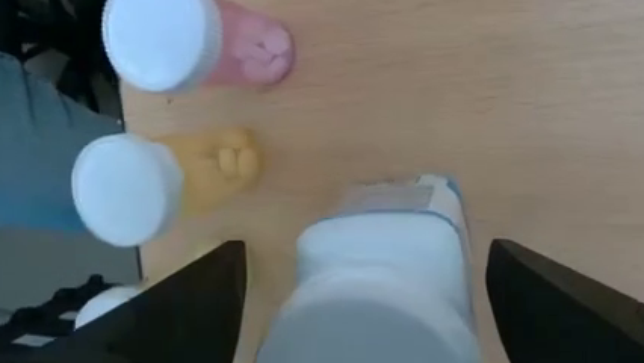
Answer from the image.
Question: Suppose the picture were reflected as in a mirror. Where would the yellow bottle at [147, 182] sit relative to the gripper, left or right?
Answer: right

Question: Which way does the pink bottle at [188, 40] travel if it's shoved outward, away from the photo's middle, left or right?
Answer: left

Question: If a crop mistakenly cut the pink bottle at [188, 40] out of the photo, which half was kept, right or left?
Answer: right

